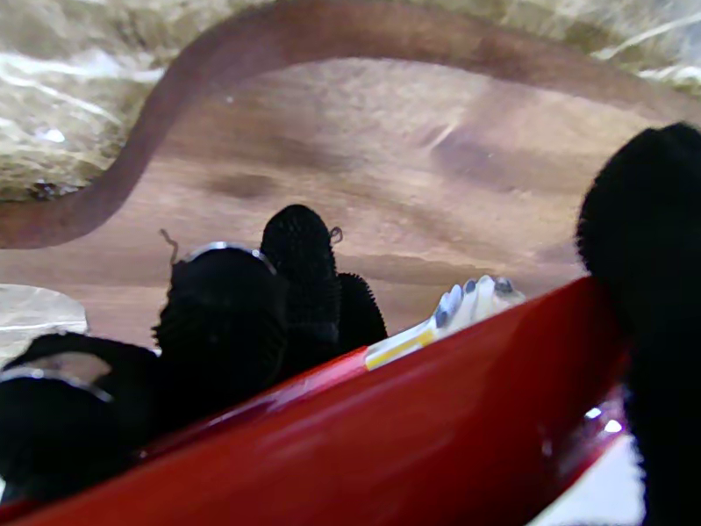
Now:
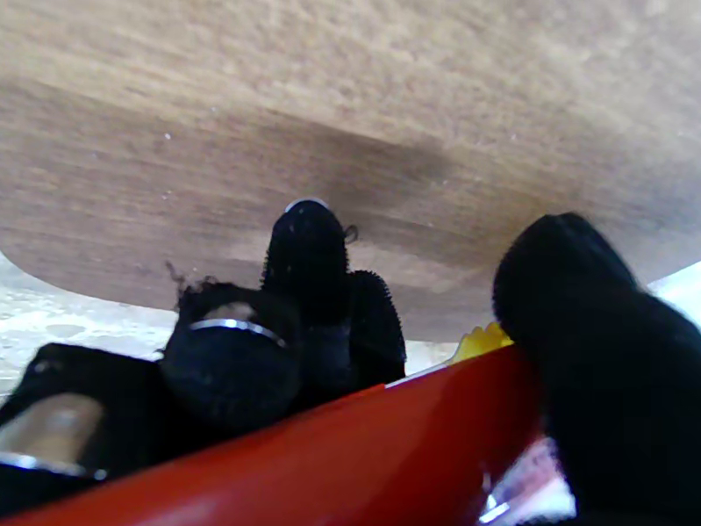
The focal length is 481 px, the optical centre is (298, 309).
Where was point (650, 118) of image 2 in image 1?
[490, 259]
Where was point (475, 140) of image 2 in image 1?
[384, 273]
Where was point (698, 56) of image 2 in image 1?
[504, 241]
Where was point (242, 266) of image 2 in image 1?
hidden
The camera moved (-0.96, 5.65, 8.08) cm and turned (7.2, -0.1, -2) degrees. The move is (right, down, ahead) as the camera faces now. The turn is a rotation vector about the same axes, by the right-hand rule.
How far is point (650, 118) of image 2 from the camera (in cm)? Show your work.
Same point in image 1: (490, 259)
Lens distortion: small
Without the rotation = (490, 259) rotated by (-7.2, 0.1, 2) degrees = (491, 326)
Shift in y = 326 - 118 = 208 px
Pixels from centre = 326 - 309 = 17 px
Depth = (focal length * move down - pixels from centre * move ahead) / shift = (481 * 5.65 - 17 * 8.08) / 208 = (2717.65 - 137.36) / 208 = 2580.29 / 208 = 12.4 cm
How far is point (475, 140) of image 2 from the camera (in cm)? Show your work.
Same point in image 1: (384, 273)
Lens distortion: small
Without the rotation = (384, 273) rotated by (-7.2, 0.1, 2) degrees = (385, 337)
Shift in y = 337 - 140 = 197 px
Pixels from centre = 337 - 309 = 28 px
Depth = (focal length * move down - pixels from centre * move ahead) / shift = (481 * 5.65 - 28 * 8.08) / 197 = (2717.65 - 226.24) / 197 = 2491.41 / 197 = 12.6 cm
